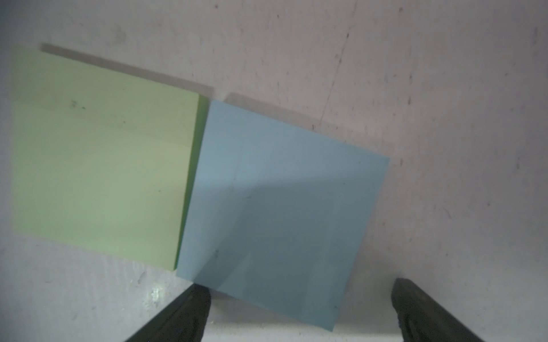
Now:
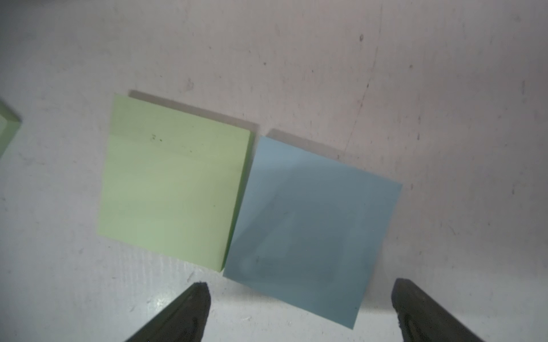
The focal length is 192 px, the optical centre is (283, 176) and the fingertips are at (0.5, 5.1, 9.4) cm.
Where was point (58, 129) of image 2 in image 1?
out of view
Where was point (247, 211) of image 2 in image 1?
[202, 195]
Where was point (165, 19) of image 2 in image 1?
out of view
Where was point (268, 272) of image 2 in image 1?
[230, 269]
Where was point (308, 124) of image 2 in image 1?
[275, 86]
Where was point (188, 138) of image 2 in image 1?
[120, 105]
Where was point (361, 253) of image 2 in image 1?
[342, 243]
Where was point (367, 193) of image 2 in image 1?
[348, 170]
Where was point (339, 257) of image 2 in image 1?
[316, 248]
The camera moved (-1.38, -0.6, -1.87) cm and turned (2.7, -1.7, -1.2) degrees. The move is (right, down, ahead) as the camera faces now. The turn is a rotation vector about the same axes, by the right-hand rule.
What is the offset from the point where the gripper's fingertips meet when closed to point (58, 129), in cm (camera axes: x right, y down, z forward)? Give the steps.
In image 1: out of view, so can't triangulate
Depth by eye ≈ 10.8 cm
Right of the camera ≈ -12.7 cm
Down from the camera ≈ -2.5 cm
From the fingertips = (right, down, depth) - fingertips = (-12.7, -2.5, 10.8) - (0.5, 5.1, 9.4) = (-13.2, -7.6, 1.4) cm
Would closing now pinch that exact spot? no
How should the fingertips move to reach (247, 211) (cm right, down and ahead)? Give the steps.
In image 1: (202, 195)
Lens distortion: small
Corrected for the turn = (202, 195) rotated by (-2.7, 1.7, 1.2) degrees = (208, 202)
Shift in x = 208 - 247 = -39 px
Pixels from centre = 208 - 283 = -75 px
Depth = (focal length × move right - pixels from centre × move ahead) / shift = (192 × (-1.38) - (-75) × (-1.87)) / (-39) = (-264.96 - 140.25) / (-39) = -405.21 / (-39) = 10.4 cm
Right of the camera ≈ -2.0 cm
Down from the camera ≈ 1.7 cm
From the fingertips = (right, down, depth) - fingertips = (-2.0, 1.7, 10.4) - (0.5, 5.1, 9.4) = (-2.5, -3.4, 1.0) cm
Would closing now pinch that exact spot? no
